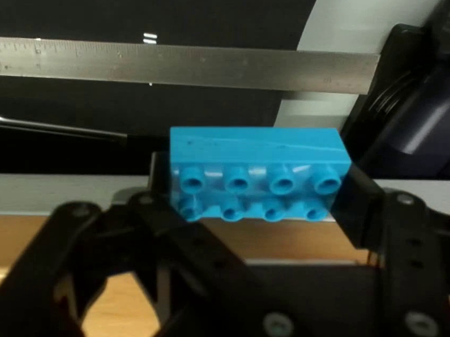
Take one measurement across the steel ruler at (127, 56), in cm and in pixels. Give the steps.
Physical size ~ 2.6 cm
Edges: (126, 81), (128, 43)
Apparent size = sqrt((128 - 126)**2 + (81 - 43)**2) = 38 px
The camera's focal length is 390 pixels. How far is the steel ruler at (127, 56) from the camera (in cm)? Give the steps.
Depth = focal length * physical size / apparent size = 390 * 2.6 / 38 = 26.7 cm
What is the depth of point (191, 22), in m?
0.25
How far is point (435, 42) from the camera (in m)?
0.24
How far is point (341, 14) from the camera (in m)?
0.26
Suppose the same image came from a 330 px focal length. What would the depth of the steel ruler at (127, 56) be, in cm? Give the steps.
Depth = focal length * physical size / apparent size = 330 * 2.6 / 38 = 22.6 cm
